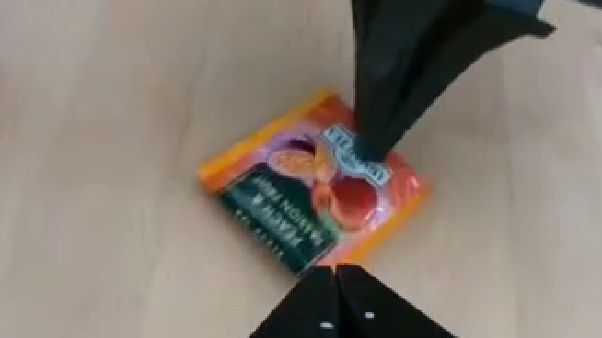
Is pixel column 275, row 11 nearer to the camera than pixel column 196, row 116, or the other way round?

Pixel column 196, row 116

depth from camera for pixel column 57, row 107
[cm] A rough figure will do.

22 cm

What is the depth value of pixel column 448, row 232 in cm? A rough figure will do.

24 cm

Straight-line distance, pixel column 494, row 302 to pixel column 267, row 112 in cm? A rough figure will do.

12 cm

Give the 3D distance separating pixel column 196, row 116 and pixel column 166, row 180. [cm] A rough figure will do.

3 cm

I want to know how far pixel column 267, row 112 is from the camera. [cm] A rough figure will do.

25 cm

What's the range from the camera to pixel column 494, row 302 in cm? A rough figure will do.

23 cm

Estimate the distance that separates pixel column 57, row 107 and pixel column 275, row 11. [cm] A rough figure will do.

11 cm

